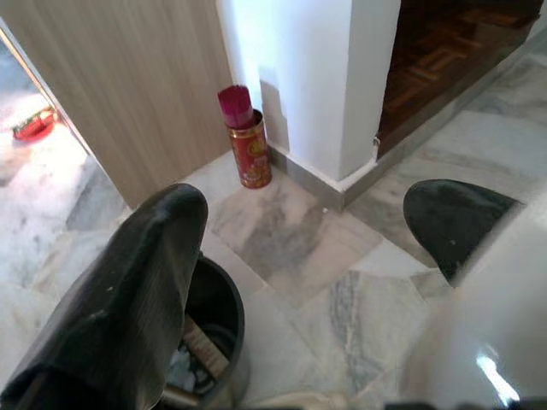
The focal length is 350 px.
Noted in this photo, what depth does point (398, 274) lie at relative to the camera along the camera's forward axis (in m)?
0.873

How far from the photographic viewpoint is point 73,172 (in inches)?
49.66

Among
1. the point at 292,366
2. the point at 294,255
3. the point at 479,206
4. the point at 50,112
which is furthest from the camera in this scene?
the point at 50,112

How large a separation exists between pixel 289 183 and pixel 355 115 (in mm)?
386

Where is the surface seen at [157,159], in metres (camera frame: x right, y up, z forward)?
(-0.364, 0.134, 1.073)

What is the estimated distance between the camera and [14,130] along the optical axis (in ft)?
4.661

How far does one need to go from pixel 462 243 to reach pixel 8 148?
176.0 centimetres

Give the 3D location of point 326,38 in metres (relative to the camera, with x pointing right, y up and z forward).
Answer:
(0.102, 0.323, 0.675)

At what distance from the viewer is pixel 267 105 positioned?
3.279 feet

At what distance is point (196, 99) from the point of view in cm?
103.8

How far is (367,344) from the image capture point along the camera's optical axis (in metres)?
0.774

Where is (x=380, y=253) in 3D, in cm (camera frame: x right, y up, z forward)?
(28.5, -13.7, 91.8)

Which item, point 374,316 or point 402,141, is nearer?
point 374,316

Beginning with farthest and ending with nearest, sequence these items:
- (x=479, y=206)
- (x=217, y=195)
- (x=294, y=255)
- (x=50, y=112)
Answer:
1. (x=50, y=112)
2. (x=217, y=195)
3. (x=294, y=255)
4. (x=479, y=206)

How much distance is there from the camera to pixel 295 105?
2.906ft

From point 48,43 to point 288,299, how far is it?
792mm

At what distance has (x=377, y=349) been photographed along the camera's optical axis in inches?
30.07

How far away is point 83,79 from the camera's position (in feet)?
2.655

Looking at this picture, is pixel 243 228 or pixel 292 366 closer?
pixel 292 366

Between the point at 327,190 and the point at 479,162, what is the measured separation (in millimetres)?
510

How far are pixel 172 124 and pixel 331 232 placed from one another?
1.874ft

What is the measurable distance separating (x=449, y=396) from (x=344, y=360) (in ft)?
2.530
